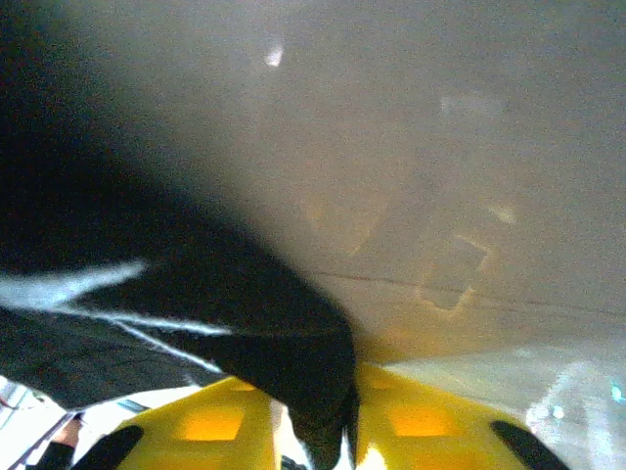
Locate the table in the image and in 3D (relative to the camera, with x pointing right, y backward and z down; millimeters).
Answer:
(460, 108), at (11, -28, -9)

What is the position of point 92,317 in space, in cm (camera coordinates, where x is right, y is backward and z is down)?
(-3.9, -6.8, 1.5)

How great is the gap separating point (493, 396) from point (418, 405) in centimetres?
2.2

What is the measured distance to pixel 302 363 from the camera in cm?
6.8

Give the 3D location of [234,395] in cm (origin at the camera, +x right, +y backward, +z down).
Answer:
(-1.4, -7.2, 3.0)

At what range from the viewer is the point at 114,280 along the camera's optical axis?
62 millimetres

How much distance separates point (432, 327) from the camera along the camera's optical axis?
2.44 inches

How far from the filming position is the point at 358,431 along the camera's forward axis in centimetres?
6.1

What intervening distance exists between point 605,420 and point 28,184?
0.361ft

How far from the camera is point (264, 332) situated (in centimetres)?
6.5

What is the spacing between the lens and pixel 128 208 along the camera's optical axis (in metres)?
0.058

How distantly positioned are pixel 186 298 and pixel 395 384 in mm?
44

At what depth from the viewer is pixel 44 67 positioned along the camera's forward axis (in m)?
0.040

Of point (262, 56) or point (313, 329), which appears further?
point (313, 329)

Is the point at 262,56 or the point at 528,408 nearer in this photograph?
the point at 262,56

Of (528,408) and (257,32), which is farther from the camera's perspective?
(528,408)

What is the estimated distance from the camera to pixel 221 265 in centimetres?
6.1

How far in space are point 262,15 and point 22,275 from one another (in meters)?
0.063
